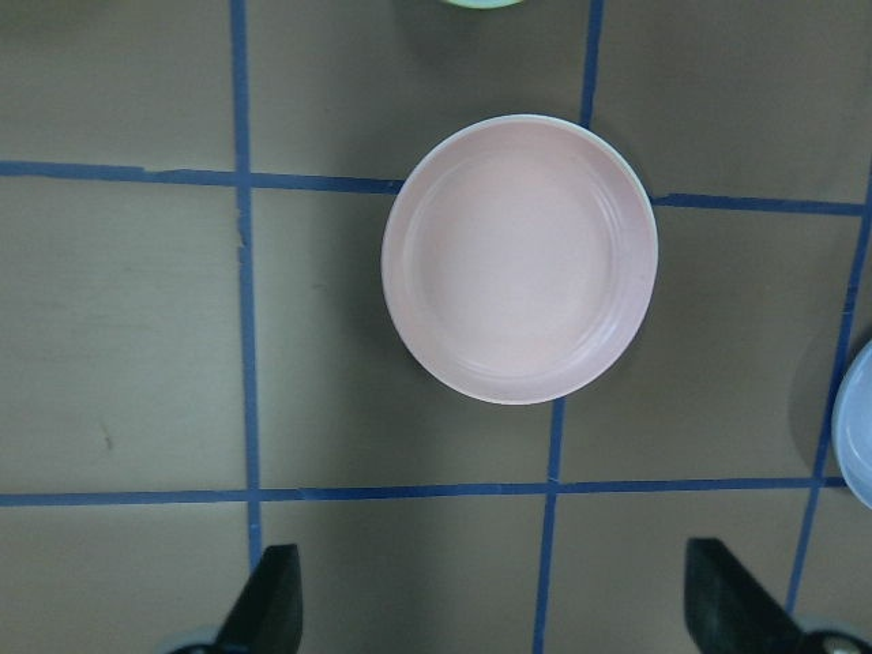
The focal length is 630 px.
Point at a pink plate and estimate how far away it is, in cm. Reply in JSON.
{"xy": [519, 248], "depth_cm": 47.6}
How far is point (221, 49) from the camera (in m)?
0.420
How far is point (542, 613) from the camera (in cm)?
56.3
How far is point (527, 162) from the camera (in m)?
0.456
